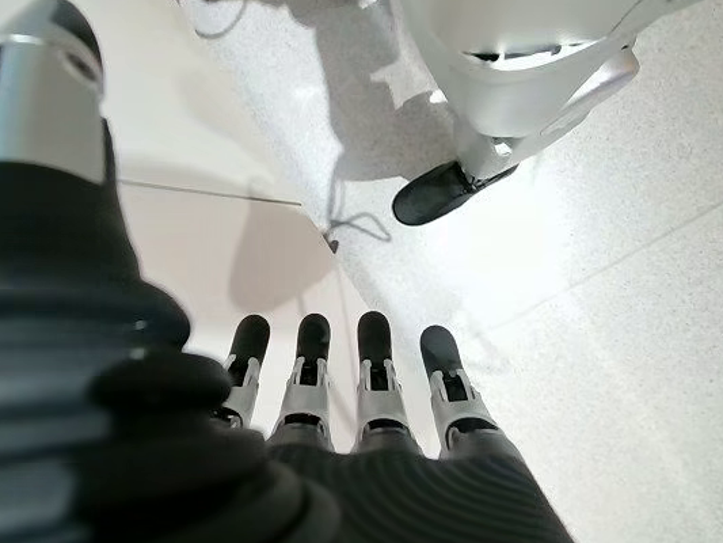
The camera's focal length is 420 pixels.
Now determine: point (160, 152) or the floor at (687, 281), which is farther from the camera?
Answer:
the floor at (687, 281)
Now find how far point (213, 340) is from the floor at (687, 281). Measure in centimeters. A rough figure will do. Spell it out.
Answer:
sixty-three centimetres
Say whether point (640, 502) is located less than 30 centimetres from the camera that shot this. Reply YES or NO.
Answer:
NO
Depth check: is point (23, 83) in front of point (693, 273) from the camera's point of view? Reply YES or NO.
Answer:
YES
